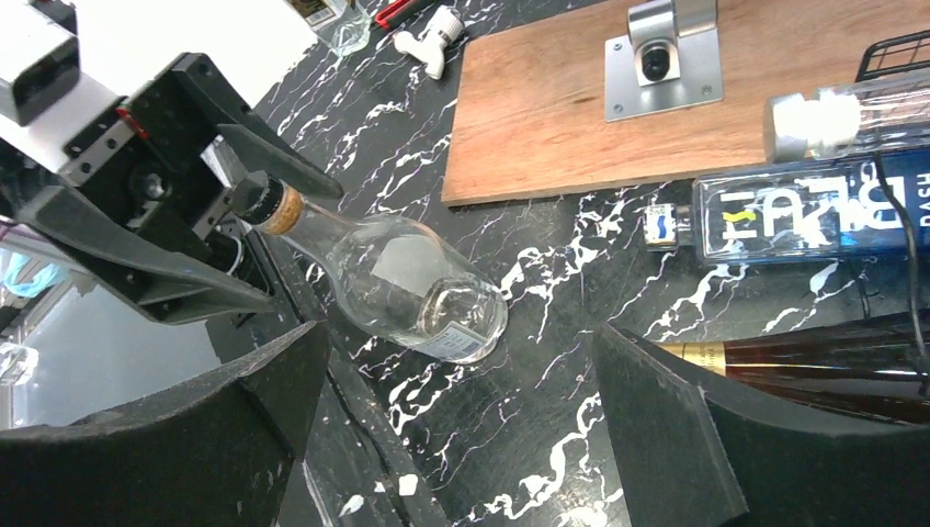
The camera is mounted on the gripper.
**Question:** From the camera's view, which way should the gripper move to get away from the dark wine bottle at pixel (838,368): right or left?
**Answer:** left

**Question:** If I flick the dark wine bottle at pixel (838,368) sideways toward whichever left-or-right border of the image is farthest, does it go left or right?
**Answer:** left

